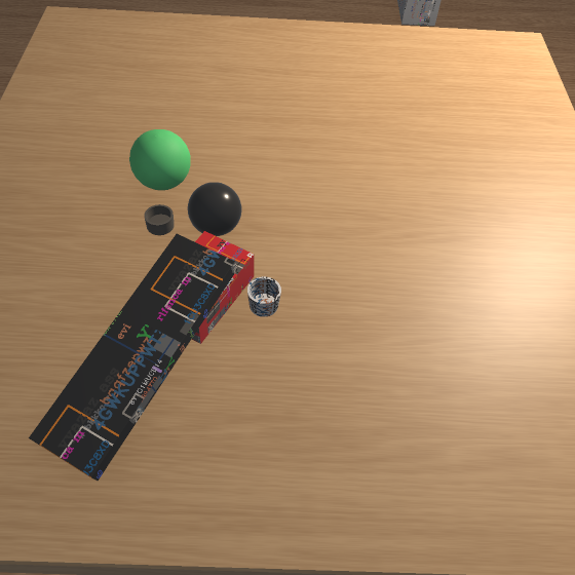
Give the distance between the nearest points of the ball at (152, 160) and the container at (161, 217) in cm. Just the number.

2.2

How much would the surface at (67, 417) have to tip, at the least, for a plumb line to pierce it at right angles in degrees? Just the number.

13

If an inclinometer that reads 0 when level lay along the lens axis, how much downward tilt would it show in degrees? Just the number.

52

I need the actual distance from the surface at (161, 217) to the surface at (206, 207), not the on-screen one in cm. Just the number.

7.6

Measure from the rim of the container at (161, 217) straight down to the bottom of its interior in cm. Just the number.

1.2

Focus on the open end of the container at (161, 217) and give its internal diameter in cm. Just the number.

2.6

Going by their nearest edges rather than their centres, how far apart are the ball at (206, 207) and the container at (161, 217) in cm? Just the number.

1.8

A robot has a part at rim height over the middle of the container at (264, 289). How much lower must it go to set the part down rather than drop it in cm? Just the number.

2.2

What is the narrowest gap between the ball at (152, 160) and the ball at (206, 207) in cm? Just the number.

3.3

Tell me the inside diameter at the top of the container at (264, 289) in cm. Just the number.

2.8

